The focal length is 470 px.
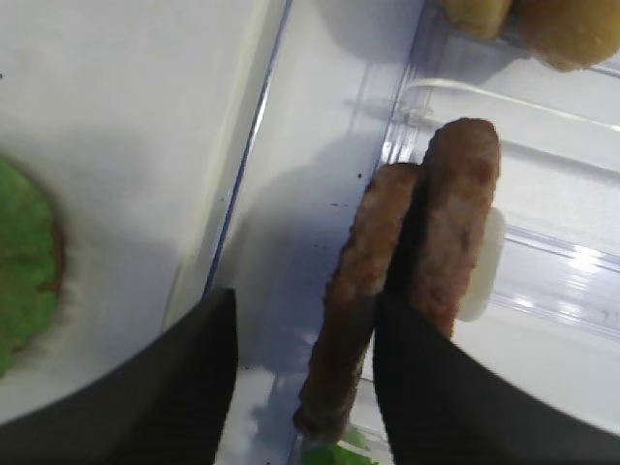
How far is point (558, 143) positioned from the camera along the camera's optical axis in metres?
0.20

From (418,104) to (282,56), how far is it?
64mm

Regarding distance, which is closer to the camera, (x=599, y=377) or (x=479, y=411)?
(x=479, y=411)

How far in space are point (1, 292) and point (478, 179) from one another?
7.67 inches

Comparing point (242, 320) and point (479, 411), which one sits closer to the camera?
point (479, 411)

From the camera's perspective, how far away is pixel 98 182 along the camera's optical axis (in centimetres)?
21.7

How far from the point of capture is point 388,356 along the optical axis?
0.11 m

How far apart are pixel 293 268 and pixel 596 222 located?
13.2 centimetres

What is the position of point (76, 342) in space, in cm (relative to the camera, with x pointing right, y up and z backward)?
(-11.0, -5.8, -22.1)

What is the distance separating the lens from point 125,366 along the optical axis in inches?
3.17

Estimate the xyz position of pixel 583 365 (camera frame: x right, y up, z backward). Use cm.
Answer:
(11.7, -6.4, -20.6)

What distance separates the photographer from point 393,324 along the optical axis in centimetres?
10.1

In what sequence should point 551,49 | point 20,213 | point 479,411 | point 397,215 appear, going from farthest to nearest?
point 20,213, point 551,49, point 397,215, point 479,411

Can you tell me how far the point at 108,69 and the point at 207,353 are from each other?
0.558 feet

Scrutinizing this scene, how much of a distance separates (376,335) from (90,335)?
158mm

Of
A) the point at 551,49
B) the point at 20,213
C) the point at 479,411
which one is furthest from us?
the point at 20,213

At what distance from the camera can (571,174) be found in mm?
203

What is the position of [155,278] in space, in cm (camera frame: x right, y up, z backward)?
(-7.2, -2.8, -21.8)

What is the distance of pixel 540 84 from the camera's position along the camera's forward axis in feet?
0.67

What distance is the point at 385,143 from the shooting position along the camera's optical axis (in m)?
0.21

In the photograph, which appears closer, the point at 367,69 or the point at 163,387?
the point at 163,387

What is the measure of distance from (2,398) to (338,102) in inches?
8.26

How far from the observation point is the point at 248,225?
215mm
